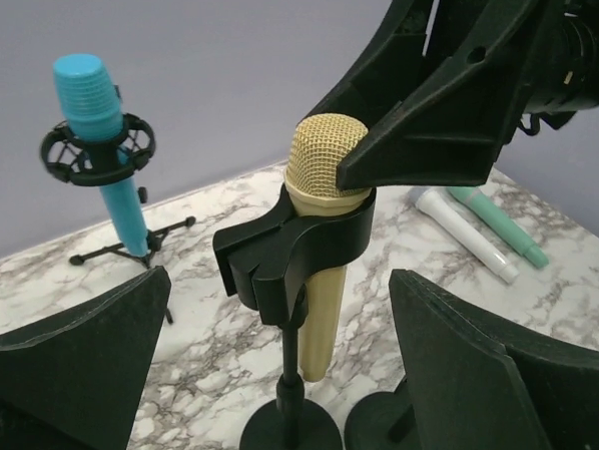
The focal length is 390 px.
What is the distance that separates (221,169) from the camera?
29.52 inches

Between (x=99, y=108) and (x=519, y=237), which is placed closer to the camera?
(x=99, y=108)

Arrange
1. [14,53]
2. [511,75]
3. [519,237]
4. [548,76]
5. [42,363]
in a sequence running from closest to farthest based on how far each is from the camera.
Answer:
[42,363], [511,75], [548,76], [14,53], [519,237]

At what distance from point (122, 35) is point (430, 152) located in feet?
1.566

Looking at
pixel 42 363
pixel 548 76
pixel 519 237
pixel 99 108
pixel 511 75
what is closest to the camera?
pixel 42 363

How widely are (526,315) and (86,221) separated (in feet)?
2.362

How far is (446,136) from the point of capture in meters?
0.192

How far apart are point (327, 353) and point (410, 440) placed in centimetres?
22.3

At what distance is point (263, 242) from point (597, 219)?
80.8 cm

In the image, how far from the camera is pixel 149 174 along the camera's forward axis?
665mm

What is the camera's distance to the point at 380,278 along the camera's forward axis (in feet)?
2.041

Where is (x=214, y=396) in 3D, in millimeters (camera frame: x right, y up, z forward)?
(-104, -211, 476)

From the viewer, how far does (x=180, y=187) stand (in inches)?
28.36

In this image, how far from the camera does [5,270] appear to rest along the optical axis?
58.0 centimetres

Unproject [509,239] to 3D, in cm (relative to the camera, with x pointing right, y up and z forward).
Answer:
(36.8, -2.5, 68.4)

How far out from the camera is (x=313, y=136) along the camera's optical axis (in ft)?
0.636

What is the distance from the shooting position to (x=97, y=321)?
0.310ft

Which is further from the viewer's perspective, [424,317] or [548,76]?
[548,76]

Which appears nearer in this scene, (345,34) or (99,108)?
(99,108)

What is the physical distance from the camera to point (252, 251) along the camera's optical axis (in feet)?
0.658

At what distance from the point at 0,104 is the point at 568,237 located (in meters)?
0.917

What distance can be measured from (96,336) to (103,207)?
0.626m

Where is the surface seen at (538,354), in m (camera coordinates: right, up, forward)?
(0.043, -0.023, 0.070)
